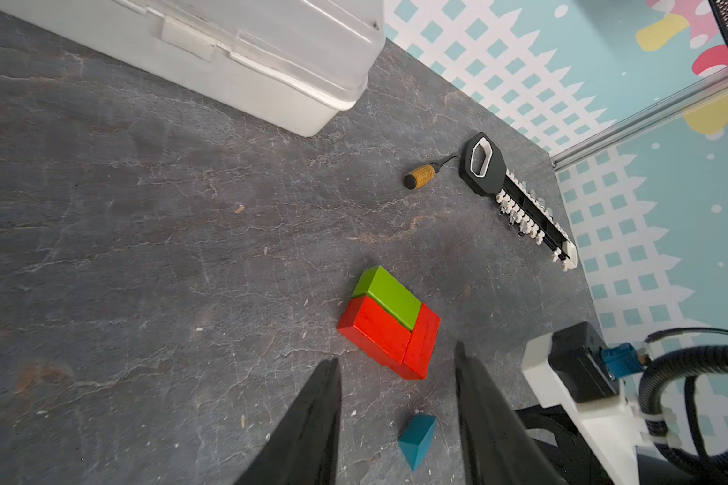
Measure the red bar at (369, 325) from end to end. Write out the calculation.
Real span ~ 6.4 cm
Edge pixels: (347, 308), (404, 354)
Span in the image = sqrt((404 - 347)**2 + (354 - 308)**2) = 73 px
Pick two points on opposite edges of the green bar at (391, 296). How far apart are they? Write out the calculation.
Real span ~ 6.6 cm
Edge pixels: (360, 278), (419, 312)
Span in the image = sqrt((419 - 360)**2 + (312 - 278)**2) = 68 px
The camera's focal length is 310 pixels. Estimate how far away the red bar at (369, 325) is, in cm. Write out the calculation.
Distance from the camera = focal length * real span / span in the image = 310 * 6.4 / 73 = 27.2 cm
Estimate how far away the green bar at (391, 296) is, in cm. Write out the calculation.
Distance from the camera = focal length * real span / span in the image = 310 * 6.6 / 68 = 30.1 cm
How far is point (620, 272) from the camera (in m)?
0.72
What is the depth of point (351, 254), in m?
0.32
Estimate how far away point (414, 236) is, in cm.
38.7
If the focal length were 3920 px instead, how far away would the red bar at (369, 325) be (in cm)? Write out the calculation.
Distance from the camera = focal length * real span / span in the image = 3920 * 6.4 / 73 = 343.7 cm
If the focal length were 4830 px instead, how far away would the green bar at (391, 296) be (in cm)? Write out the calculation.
Distance from the camera = focal length * real span / span in the image = 4830 * 6.6 / 68 = 468.8 cm
